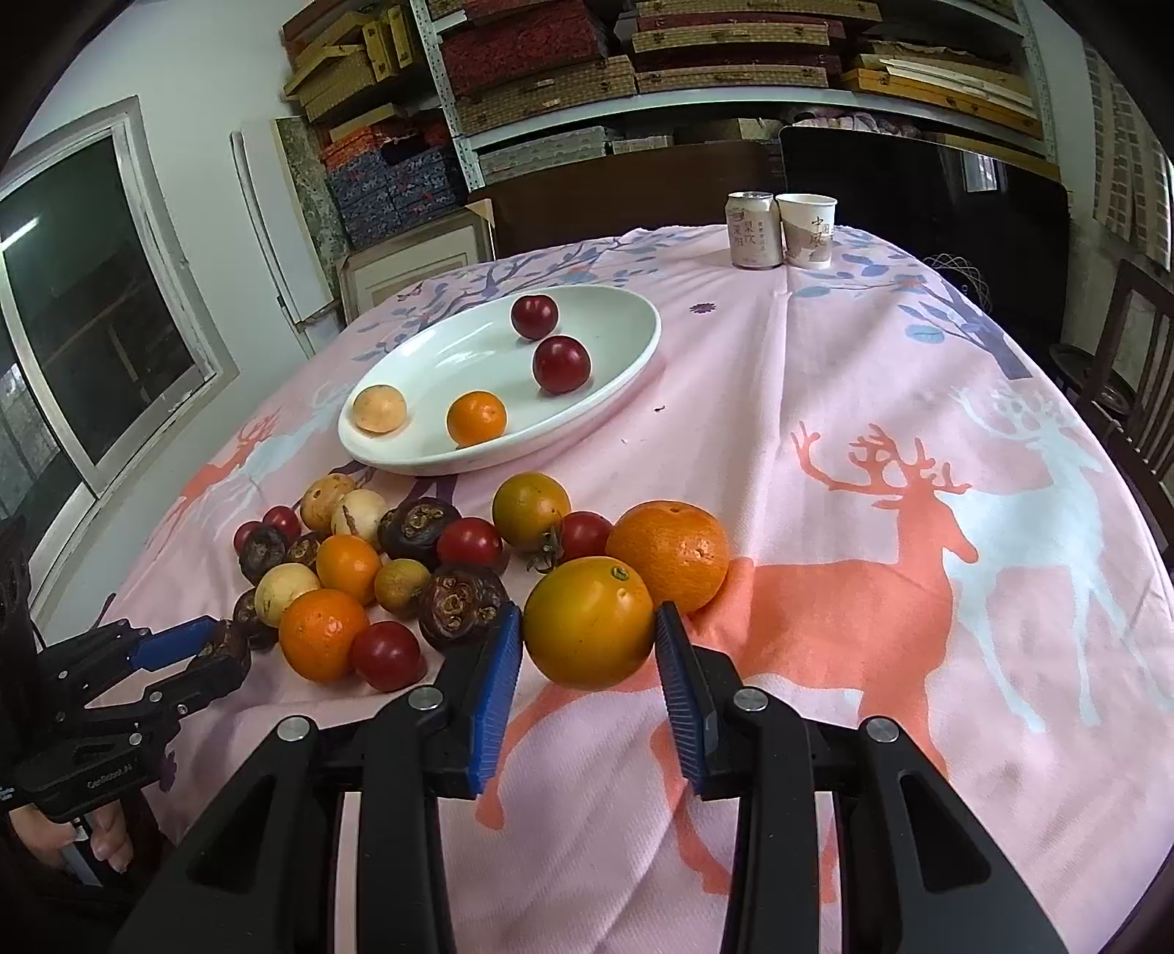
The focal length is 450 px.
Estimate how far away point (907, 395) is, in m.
0.23
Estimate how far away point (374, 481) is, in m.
0.30
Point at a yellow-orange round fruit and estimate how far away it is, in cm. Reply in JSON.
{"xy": [590, 623], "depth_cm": 11.1}
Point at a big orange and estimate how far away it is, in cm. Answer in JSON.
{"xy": [669, 544], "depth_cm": 15.6}
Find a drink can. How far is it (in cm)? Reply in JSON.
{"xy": [752, 227], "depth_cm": 41.6}
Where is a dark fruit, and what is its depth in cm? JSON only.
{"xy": [224, 646], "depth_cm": 15.7}
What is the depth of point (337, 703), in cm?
16.3
